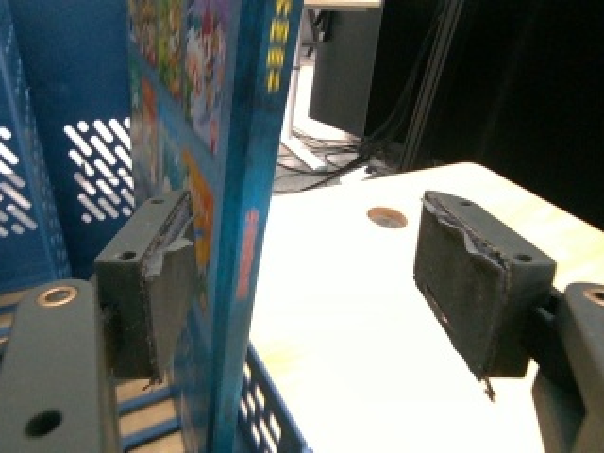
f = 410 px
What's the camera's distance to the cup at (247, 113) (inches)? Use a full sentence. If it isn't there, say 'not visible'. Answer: not visible
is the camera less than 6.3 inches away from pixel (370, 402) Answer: no
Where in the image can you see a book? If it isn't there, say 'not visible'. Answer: (206, 140)
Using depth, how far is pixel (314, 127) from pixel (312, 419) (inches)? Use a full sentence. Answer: Measured in 3D, the distance from pixel (314, 127) to pixel (312, 419) is 84.7 inches.
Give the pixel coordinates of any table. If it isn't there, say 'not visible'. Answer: (335, 321)
